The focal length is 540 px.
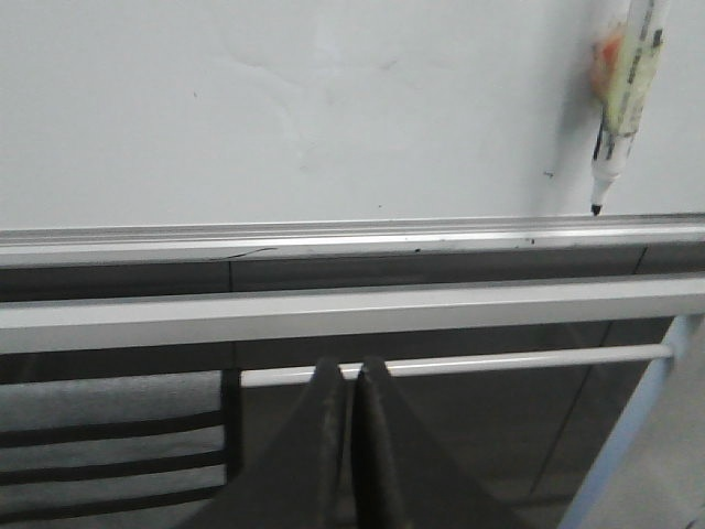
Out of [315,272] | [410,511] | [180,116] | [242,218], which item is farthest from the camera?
[315,272]

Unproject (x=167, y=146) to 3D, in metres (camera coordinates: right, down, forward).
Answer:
(-0.084, -0.044, 0.248)

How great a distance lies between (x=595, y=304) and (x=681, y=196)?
0.079 metres

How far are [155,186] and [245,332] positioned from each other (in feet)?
0.315

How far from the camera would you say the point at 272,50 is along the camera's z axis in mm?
230

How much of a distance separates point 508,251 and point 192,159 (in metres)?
0.180

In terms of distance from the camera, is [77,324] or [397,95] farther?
[77,324]

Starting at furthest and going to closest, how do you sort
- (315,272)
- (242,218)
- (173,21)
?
(315,272) → (242,218) → (173,21)

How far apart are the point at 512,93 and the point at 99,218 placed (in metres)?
0.205

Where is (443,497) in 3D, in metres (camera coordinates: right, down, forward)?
(0.011, 0.031, 0.067)

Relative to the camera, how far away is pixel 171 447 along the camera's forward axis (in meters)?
0.366

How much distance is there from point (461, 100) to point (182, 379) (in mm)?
230

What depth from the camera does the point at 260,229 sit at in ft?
0.910

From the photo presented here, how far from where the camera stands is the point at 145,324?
0.291 meters

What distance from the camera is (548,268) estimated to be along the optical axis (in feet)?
1.085

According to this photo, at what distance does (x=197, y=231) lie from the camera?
0.900 feet

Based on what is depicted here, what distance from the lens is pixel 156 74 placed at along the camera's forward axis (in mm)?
230

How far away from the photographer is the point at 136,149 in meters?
0.247

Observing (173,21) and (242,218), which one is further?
(242,218)

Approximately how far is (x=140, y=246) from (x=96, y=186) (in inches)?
1.38

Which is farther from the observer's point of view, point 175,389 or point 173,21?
point 175,389

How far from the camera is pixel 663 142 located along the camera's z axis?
28.4 centimetres

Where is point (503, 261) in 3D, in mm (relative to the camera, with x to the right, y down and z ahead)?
(89, 11, 320)
